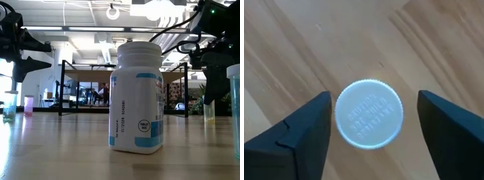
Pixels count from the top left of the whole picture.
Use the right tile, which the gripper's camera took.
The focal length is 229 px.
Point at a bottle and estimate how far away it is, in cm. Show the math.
Position in the image: (370, 112)
Edge pixels: (369, 79), (369, 149)
Span in the image = 149 − 79 = 70 px
Real span ≈ 2.6 cm
Depth = focal length × real span ÷ span in the image = 229 × 2.6 ÷ 70 = 8.5 cm
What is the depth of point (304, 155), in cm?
6.4
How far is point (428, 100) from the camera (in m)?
0.093
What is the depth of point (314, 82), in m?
0.152
